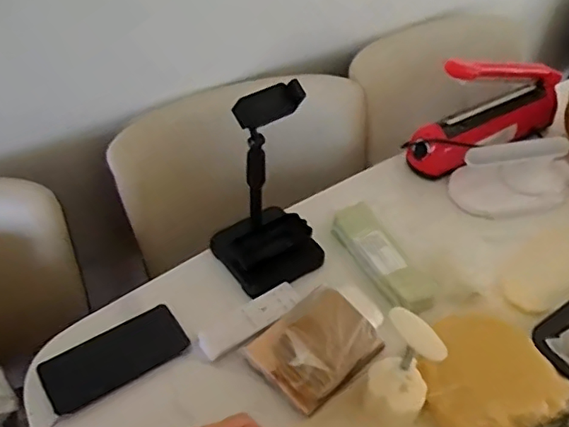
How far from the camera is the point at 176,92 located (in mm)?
860

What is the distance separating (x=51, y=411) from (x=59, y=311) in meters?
0.212

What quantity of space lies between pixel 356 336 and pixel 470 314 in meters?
0.190

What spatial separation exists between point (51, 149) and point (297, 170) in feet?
1.359

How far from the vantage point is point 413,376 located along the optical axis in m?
0.570

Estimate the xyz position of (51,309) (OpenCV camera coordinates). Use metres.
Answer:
(-0.345, 0.143, 0.806)

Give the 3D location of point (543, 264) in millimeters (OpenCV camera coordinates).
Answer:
(354, 70, 744)

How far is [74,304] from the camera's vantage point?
819mm

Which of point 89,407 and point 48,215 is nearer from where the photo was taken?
point 89,407

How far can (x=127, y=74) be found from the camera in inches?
29.76

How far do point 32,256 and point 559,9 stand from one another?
1.369 m

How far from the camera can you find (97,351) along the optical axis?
65.0 centimetres

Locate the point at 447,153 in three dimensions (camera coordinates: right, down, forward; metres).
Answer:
(0.258, -0.095, 0.864)

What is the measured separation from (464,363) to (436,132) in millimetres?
389

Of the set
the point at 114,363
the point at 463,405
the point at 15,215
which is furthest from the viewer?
the point at 15,215

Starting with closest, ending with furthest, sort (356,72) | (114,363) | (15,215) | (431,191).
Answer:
(114,363)
(15,215)
(431,191)
(356,72)

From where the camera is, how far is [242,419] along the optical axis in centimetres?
51.1

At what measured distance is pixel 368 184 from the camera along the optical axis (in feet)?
2.872

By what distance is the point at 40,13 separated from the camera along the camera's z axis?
0.545 metres

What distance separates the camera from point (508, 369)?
60.7 centimetres

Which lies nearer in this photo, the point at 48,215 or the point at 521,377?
the point at 521,377

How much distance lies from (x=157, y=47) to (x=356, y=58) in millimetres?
403

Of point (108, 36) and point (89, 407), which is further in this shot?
point (108, 36)
